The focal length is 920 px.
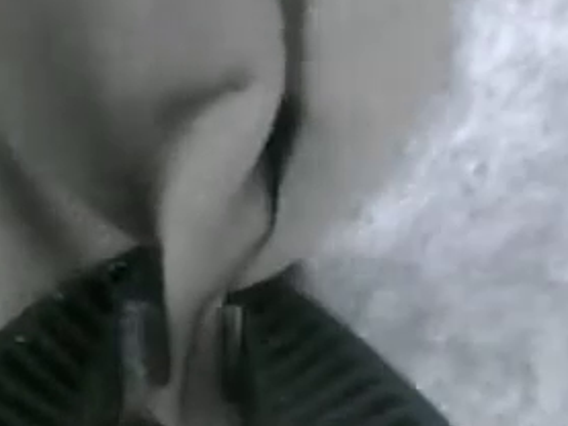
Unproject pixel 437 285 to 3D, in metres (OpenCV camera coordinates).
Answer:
(0.022, 0.010, 0.135)

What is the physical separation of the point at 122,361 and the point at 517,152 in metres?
0.059

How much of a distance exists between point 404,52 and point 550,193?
0.032m

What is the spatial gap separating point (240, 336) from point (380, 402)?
0.073ft

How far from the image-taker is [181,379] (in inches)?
5.15

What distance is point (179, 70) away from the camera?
0.372 ft

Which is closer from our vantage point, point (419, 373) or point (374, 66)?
point (374, 66)

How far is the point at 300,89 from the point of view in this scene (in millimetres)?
114

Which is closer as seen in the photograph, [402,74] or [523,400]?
[402,74]

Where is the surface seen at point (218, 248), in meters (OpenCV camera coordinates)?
(-0.009, 0.005, 0.121)

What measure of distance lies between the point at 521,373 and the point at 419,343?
0.056 ft

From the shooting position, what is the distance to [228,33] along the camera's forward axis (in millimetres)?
111

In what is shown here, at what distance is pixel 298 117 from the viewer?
11.6cm

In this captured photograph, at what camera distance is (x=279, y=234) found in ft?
0.399

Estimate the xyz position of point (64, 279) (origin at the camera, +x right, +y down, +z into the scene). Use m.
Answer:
(-0.030, 0.009, 0.128)

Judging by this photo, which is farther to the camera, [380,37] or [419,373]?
[419,373]

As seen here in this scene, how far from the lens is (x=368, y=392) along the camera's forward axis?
4.02 inches

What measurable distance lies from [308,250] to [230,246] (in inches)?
0.44

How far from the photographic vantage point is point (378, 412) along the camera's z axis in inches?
3.90

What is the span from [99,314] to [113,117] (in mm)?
25

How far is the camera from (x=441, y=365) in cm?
14.1
